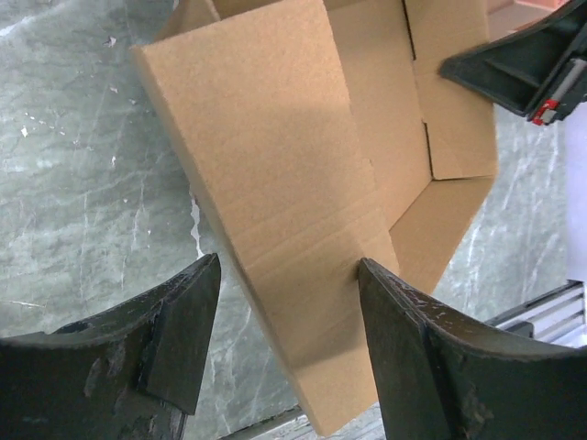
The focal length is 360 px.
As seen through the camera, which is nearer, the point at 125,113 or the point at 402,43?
the point at 125,113

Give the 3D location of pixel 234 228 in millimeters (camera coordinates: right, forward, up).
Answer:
(-19, 120, -2)

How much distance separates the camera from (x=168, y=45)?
3.90 inches

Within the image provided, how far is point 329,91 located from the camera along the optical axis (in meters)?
0.128

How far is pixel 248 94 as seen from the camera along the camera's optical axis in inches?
4.47

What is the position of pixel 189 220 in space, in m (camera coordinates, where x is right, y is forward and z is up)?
(-0.072, 0.251, 0.001)

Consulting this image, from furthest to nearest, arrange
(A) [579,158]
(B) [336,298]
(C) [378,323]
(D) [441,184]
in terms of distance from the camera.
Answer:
(A) [579,158], (D) [441,184], (B) [336,298], (C) [378,323]

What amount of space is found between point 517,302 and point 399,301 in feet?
1.624

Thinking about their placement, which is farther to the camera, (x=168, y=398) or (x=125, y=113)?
(x=125, y=113)

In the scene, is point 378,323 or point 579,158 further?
point 579,158

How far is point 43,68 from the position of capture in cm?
20.4

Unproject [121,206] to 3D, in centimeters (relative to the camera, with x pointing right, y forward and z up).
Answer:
(-10.9, 22.7, 1.0)

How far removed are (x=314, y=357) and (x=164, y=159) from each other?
164 millimetres

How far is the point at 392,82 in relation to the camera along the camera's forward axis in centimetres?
30.8

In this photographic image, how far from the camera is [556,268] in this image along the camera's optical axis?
55.6 cm

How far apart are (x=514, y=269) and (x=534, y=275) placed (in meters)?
0.059

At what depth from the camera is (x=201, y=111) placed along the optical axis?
108 mm

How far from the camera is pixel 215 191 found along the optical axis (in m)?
0.115

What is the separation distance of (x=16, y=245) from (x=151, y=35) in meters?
0.154

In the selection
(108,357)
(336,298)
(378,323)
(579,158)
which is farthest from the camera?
(579,158)

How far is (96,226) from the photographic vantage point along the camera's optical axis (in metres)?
0.220

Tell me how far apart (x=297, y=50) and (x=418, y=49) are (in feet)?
0.807

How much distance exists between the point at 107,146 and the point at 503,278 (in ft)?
1.590
